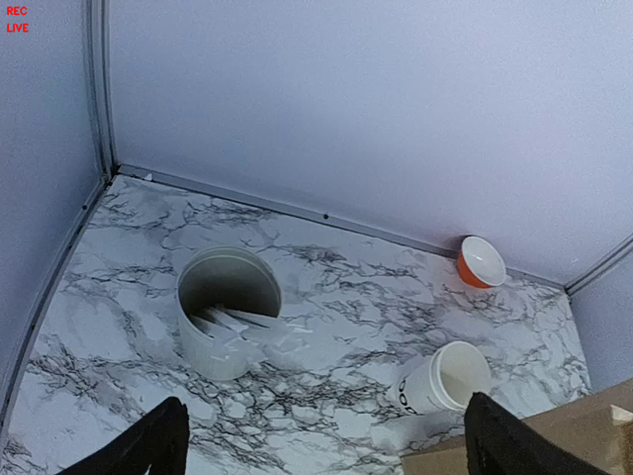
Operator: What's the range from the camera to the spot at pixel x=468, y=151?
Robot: Around 50.3 centimetres.
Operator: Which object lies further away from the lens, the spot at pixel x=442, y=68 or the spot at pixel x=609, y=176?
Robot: The spot at pixel x=609, y=176 is the farther one.
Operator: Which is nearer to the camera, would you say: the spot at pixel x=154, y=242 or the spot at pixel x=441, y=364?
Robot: The spot at pixel x=441, y=364, it seems.
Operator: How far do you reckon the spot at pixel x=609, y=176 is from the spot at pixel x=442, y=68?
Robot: Estimated: 43.9 centimetres.
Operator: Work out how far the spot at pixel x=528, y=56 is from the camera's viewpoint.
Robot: I'd estimate 36.1 centimetres.
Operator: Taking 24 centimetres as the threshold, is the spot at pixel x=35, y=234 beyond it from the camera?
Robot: Yes.
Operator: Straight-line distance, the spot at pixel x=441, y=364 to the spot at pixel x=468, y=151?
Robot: My estimate is 33.7 centimetres.
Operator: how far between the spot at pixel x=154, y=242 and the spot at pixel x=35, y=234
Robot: approx 19.4 centimetres
